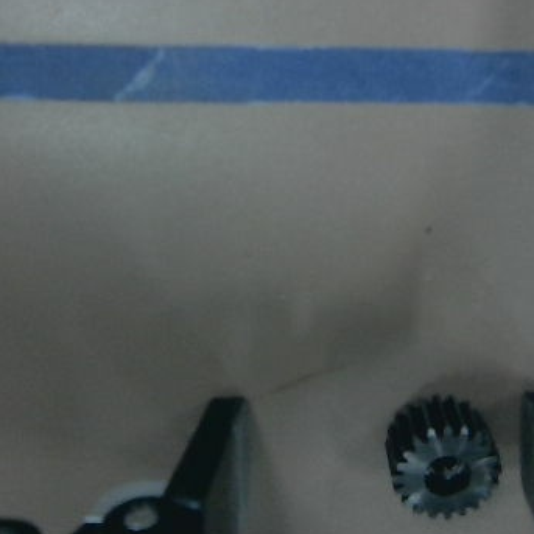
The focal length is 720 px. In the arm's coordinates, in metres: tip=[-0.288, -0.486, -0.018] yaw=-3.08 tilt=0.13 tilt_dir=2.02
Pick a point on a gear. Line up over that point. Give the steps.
Gear: pixel (444, 463)
Spot straight below the gripper: (382, 429)
Error right in the image ≈ 0.010 m
Error up in the image ≈ 0.002 m
Image right, in the arm's axes = (cos(yaw), sin(yaw)) = (cos(-3.08), sin(-3.08)) = (-0.998, -0.062)
Image up, in the arm's axes = (-sin(yaw), cos(yaw)) = (0.062, -0.998)
Move = error right × image right + error up × image up = 0.010 × (-0.998, -0.062) + 0.002 × (0.062, -0.998) = (-0.010, -0.003) m
Goal = tip + move = (-0.288, -0.486) + (-0.010, -0.003) = (-0.298, -0.489) m
Distance to move = √((-0.010)² + (-0.003)²) = 0.010 m
Lined up before moving (within 0.02 m)? 0.010 < 0.02, so yes
